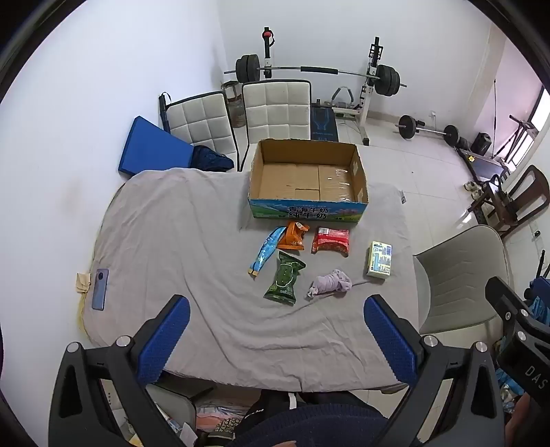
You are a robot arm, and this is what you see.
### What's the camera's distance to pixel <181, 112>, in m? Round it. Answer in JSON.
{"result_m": 0.99}

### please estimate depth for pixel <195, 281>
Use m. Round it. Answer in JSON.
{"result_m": 0.57}

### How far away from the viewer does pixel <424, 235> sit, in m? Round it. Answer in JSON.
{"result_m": 1.39}

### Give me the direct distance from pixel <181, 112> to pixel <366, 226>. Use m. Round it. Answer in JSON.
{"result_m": 1.14}

